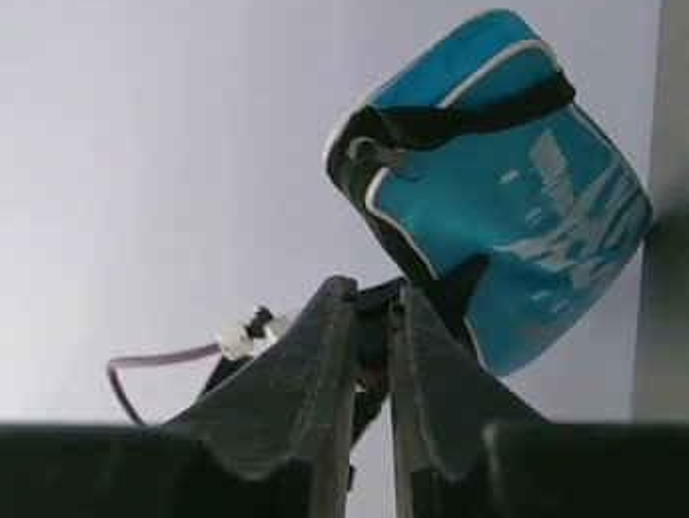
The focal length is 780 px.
Point (660, 161) is it farther from camera than point (162, 199)? Write 1 for yes and 0 for no.
Answer: 0
How far is point (204, 285) from where the picture was taken in cm?
Answer: 100.0 cm
How far off is point (94, 285) from whoever took this picture in cm?
Answer: 102.0 cm
Range to point (134, 413) in cm?
Answer: 99.3 cm
What distance is point (644, 41) from the camera at in cm?
Answer: 89.8 cm
Work out how far point (260, 75) is from the camera's viewpoint. Answer in cm.
Answer: 96.9 cm
